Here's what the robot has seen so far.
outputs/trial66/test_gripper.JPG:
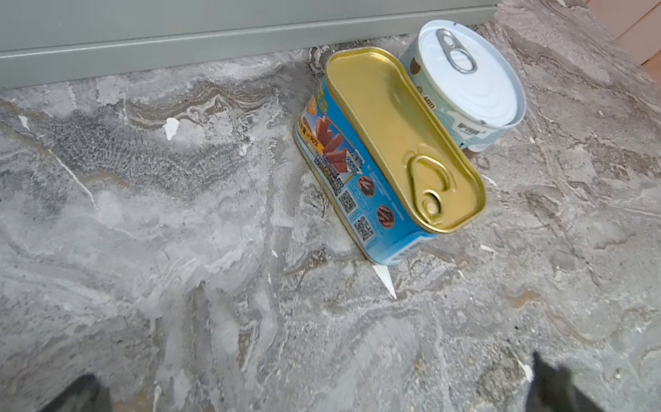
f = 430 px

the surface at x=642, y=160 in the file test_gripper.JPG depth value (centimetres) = 43.4
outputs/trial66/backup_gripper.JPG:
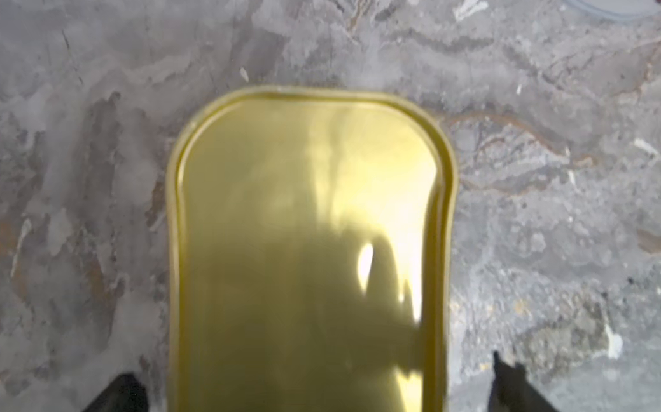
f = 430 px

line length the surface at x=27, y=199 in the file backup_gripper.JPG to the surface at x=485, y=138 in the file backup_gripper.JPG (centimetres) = 13.8
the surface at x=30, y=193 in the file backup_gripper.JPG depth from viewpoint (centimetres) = 11.5
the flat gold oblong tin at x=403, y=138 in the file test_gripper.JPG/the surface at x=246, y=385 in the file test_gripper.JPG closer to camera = surface at x=246, y=385 in the file test_gripper.JPG
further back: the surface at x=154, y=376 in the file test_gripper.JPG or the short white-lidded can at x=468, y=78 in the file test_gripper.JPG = short white-lidded can at x=468, y=78 in the file test_gripper.JPG
